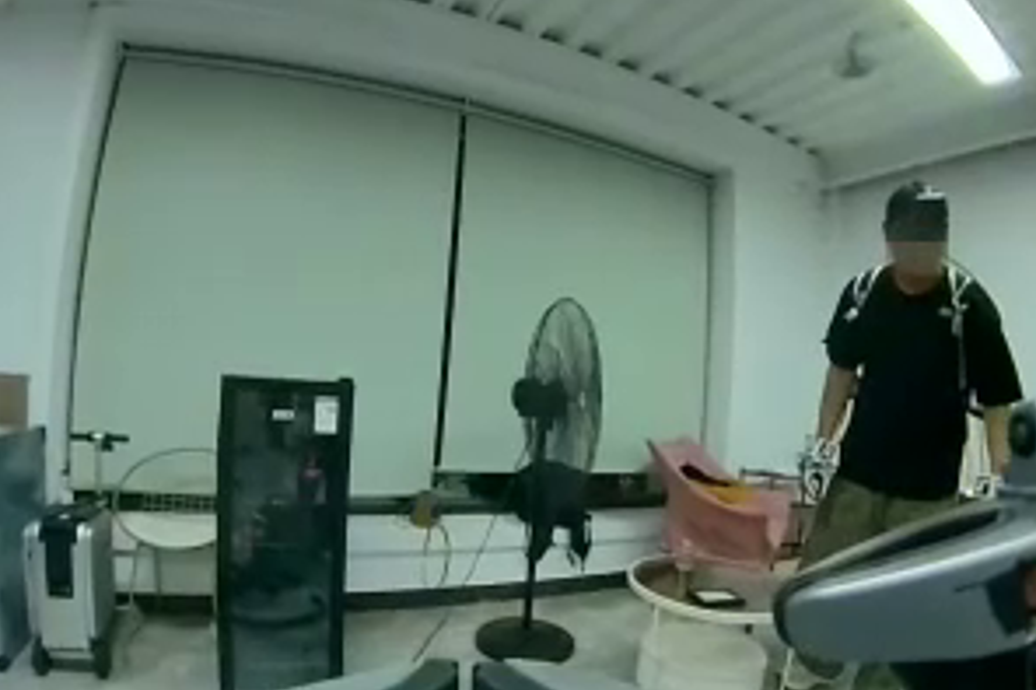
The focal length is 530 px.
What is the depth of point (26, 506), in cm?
159.8
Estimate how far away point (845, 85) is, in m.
2.41
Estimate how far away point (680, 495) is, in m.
2.57
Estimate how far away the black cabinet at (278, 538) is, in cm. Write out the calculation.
True size ≈ 38.5 cm
Edges: (219, 537), (348, 541)
Apparent size = √((348 - 219)² + (541 - 537)²) = 129 px
Distance from the camera = focal length · true size / apparent size = 530 · 38.5 / 129 = 158.2 cm
